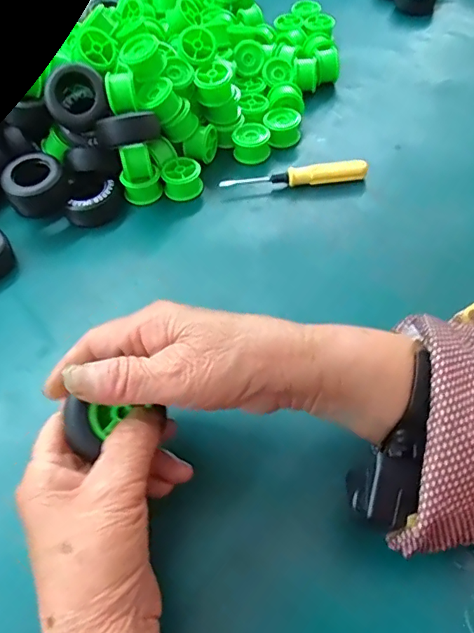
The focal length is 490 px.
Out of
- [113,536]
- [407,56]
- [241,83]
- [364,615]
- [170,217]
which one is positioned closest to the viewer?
[113,536]

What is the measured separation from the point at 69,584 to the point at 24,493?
0.048 m

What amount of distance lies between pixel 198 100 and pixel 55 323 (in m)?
0.233

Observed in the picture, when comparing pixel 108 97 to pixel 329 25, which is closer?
pixel 108 97

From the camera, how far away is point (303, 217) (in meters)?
0.401

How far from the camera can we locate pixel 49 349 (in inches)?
13.54

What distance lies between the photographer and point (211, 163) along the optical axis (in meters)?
0.450

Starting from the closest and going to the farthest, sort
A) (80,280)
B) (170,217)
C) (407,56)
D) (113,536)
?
(113,536) → (80,280) → (170,217) → (407,56)

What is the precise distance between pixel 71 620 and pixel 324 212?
32.7 cm

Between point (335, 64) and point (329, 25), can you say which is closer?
point (335, 64)

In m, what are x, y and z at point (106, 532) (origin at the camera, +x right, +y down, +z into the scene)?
(-0.052, 0.086, 0.196)

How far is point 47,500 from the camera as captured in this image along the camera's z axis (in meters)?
0.209

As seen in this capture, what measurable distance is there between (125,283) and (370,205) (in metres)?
0.210

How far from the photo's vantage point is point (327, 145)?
45.8 centimetres

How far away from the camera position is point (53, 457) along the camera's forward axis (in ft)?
0.747

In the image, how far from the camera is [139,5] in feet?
1.681

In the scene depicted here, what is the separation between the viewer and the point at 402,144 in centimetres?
44.9

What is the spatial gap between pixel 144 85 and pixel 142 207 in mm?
99

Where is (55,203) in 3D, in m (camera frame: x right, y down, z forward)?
(-0.151, -0.094, 0.407)

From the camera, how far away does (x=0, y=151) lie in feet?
1.389

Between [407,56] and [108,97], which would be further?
[407,56]

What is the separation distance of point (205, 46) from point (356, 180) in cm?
17.4

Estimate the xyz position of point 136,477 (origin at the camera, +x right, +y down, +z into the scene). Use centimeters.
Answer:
(-4.4, 7.0, 21.3)
